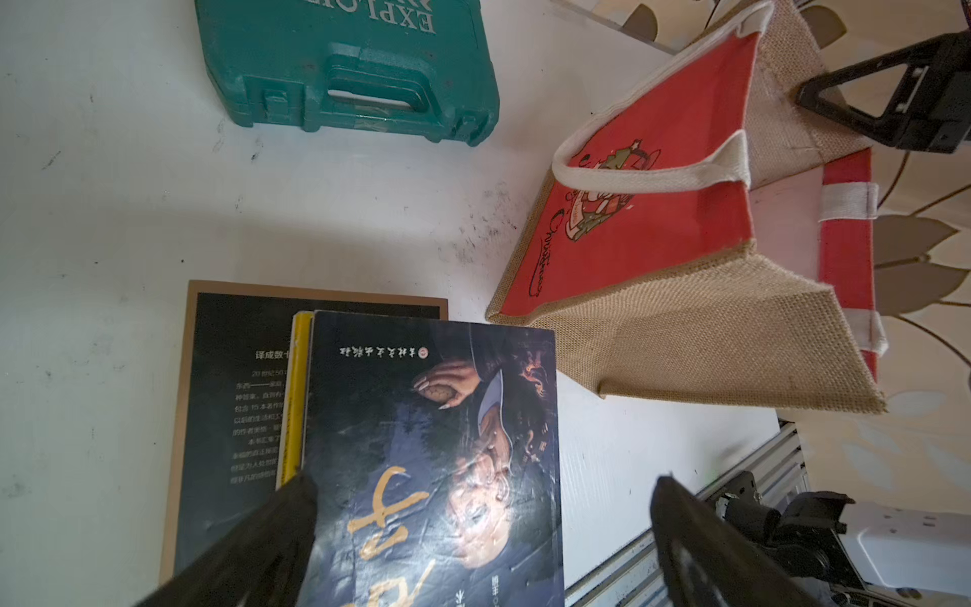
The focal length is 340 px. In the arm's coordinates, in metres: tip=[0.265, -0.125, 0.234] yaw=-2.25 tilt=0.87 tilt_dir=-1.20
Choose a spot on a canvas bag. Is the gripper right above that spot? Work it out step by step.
Canvas bag: pixel (641, 231)
Where the gripper would land: (402, 455)
Error right in the image ≈ 0.143 m
Error up in the image ≈ 0.124 m
Image right, in the arm's axes = (cos(yaw), sin(yaw)) = (cos(-2.25), sin(-2.25)) = (-0.628, -0.778)
Image up, in the arm's axes = (-sin(yaw), cos(yaw)) = (0.778, -0.628)
Move = error right · image right + error up · image up = 0.143 · (-0.628, -0.778) + 0.124 · (0.778, -0.628) = (0.007, -0.189) m
Goal = tip + move = (0.265, -0.125) + (0.007, -0.189) = (0.272, -0.314) m
Distance to move = √(0.007² + (-0.189)²) = 0.189 m
Lined up (within 0.02 m)? 0.189 ≥ 0.02, so no
